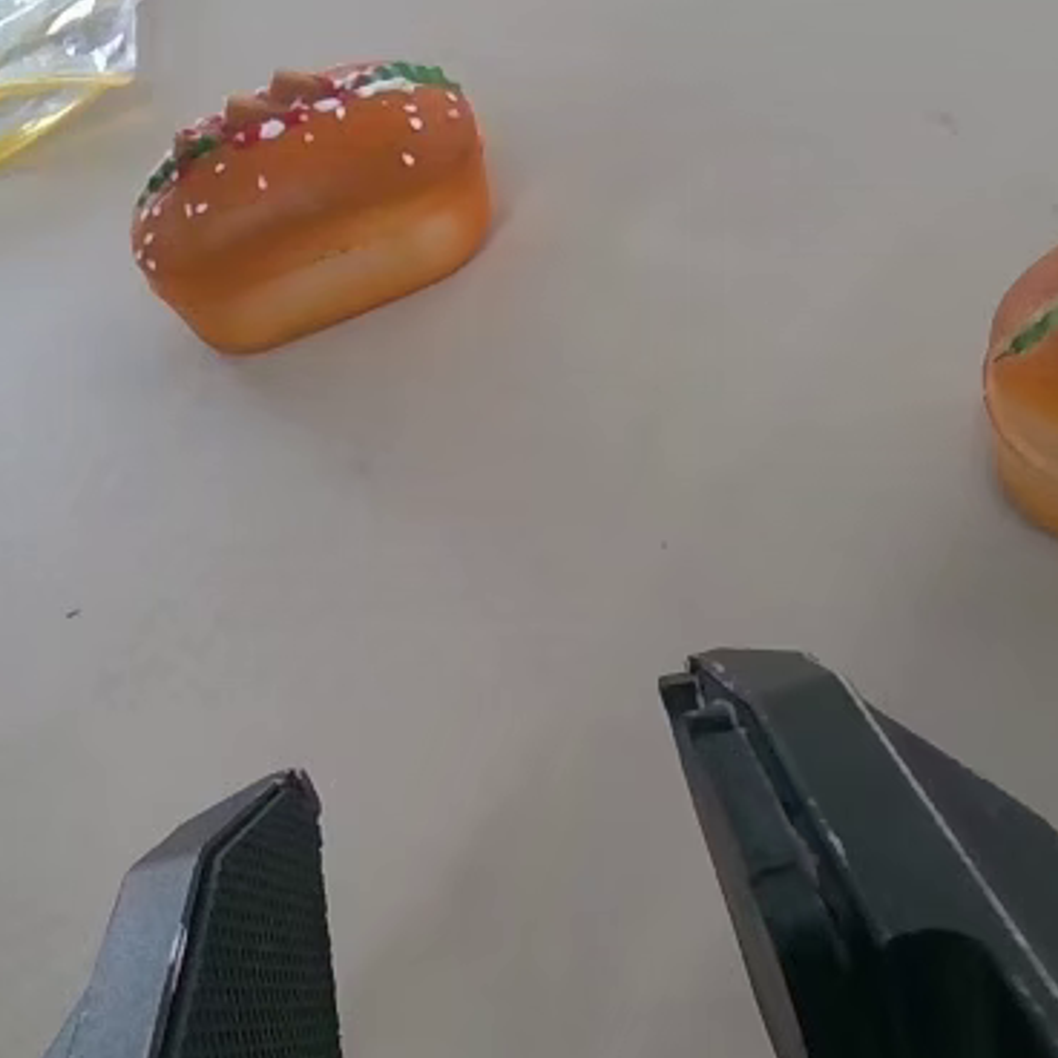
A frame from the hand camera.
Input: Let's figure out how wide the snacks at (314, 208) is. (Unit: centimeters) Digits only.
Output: 4.7
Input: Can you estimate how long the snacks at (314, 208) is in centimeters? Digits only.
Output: 7.3
